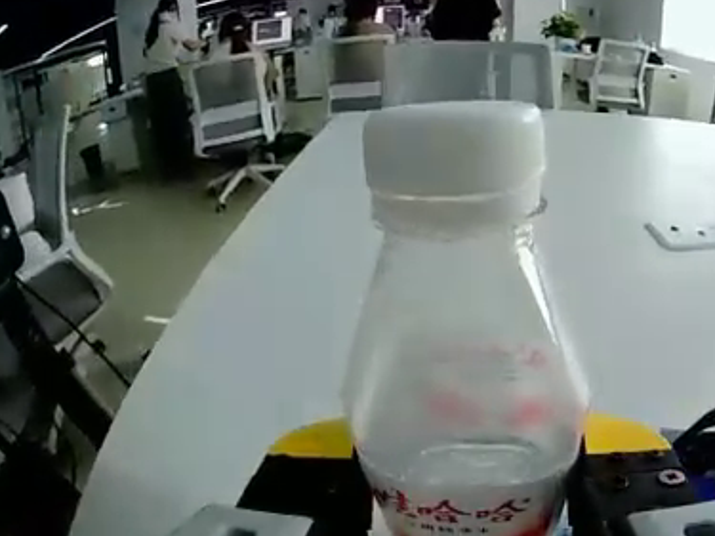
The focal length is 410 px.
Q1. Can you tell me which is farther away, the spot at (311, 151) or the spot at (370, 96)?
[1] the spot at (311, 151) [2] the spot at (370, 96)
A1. [2] the spot at (370, 96)

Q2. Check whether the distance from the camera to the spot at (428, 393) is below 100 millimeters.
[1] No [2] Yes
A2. [2] Yes

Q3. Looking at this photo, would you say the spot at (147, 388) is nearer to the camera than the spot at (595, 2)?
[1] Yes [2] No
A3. [1] Yes

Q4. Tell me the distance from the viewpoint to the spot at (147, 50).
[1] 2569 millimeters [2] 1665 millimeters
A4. [1] 2569 millimeters

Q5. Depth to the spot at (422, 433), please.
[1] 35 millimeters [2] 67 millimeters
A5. [2] 67 millimeters

